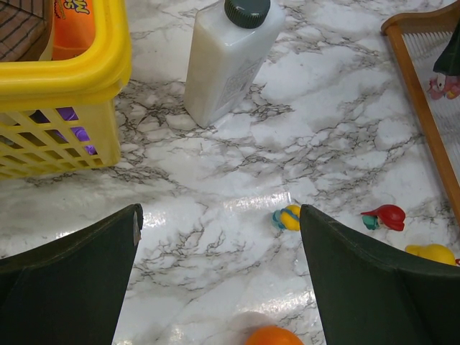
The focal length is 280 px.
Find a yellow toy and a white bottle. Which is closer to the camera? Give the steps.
Yellow toy: pixel (284, 218), depth ~ 32.8 cm
White bottle: pixel (235, 31), depth ~ 22.7 cm
Depths: 22.7 < 32.8
Answer: white bottle
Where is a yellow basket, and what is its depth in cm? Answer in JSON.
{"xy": [83, 83], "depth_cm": 11.2}
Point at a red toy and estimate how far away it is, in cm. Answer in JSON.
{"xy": [390, 215], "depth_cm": 36.0}
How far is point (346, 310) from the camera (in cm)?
9.1
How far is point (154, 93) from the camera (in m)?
0.374
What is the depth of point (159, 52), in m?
0.389
